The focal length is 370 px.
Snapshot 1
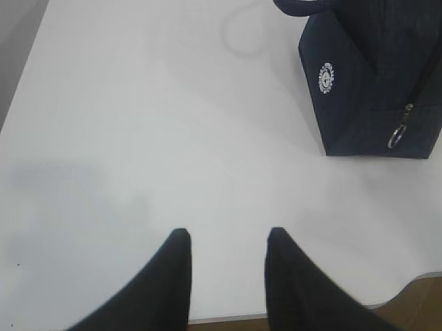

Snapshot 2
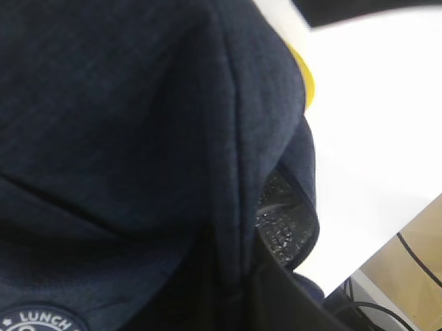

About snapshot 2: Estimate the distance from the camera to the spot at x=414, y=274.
It's roughly 142.2 cm from the lens.
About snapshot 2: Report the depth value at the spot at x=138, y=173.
I'd estimate 13.3 cm.
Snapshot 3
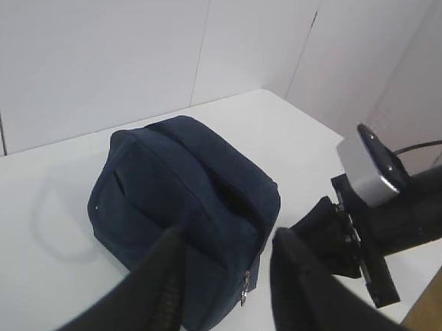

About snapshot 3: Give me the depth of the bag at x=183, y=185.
That's 38.8 cm.
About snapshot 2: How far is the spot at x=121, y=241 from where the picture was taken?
Close to 14.1 cm.
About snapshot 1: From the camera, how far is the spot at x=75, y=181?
The depth is 40.7 cm.
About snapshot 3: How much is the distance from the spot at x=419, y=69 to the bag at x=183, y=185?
Around 129.7 cm, point to point.
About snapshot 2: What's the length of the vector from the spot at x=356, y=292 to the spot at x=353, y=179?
Roughly 44.9 cm in a straight line.
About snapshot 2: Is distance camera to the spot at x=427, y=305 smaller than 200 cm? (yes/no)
Yes.
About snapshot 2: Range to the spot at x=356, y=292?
About 72.2 cm.
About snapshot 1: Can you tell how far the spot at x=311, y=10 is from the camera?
Around 35.4 cm.
